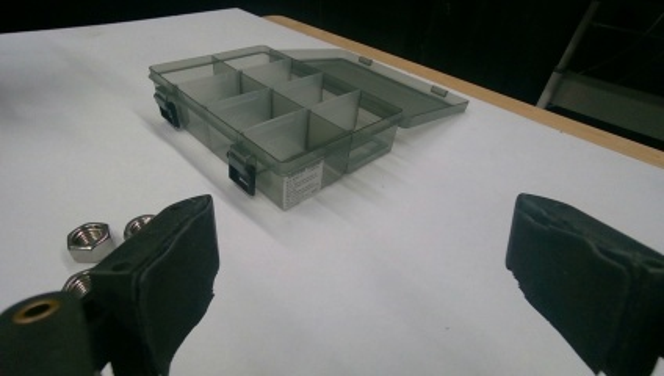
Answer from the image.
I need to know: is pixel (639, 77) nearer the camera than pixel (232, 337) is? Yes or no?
No.

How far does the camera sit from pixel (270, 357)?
Approximately 0.161 meters.

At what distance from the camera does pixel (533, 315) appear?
Approximately 0.192 meters.

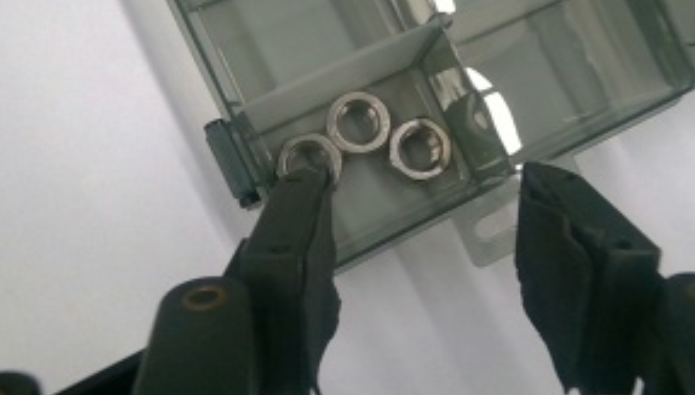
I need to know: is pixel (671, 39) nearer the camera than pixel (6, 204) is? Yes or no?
Yes.

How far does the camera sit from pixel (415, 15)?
Approximately 0.175 meters.

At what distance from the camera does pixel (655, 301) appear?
Approximately 0.068 meters.

